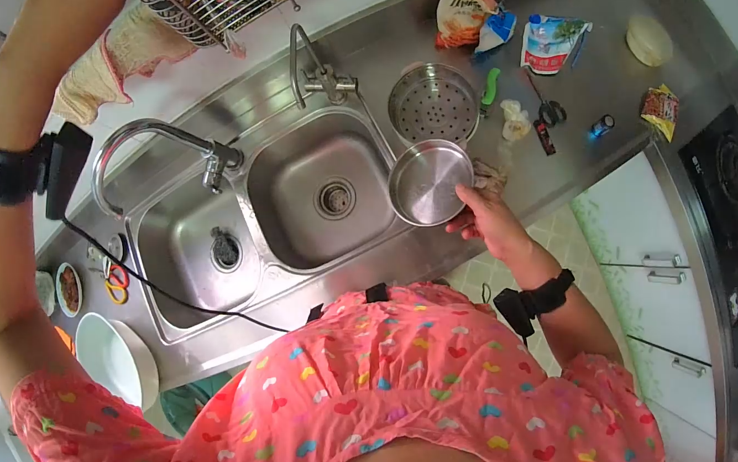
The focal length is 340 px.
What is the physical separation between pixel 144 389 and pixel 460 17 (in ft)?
3.639

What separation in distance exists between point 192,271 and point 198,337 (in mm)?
251

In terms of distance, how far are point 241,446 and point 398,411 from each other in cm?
11.8

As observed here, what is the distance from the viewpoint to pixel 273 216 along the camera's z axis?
0.825 m

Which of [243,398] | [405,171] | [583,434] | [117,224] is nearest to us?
[583,434]

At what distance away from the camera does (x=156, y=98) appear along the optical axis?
0.541 m

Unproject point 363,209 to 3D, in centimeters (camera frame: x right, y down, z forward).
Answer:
(-1.3, -5.4, 84.8)

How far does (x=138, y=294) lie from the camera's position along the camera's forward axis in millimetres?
740

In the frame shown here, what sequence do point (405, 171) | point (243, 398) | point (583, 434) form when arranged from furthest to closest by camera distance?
point (405, 171) > point (243, 398) > point (583, 434)

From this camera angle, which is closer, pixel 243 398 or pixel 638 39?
pixel 243 398

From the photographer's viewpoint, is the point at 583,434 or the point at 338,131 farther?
the point at 338,131

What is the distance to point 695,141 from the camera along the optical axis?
543mm

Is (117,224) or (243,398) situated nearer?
(243,398)

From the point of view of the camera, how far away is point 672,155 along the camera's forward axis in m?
0.560

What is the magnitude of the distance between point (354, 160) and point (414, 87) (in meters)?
0.275

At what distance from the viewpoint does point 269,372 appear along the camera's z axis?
0.265 meters

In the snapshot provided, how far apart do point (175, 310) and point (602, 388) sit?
0.873 metres

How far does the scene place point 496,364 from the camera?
0.817 feet

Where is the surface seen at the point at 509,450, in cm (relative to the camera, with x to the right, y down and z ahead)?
(8.8, 14.7, 17.4)

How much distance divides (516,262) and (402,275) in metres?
0.632

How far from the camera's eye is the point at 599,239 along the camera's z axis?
106.3cm

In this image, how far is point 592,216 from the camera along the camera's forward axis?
1060 millimetres

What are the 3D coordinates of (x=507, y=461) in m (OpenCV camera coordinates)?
(0.084, 0.150, 0.166)
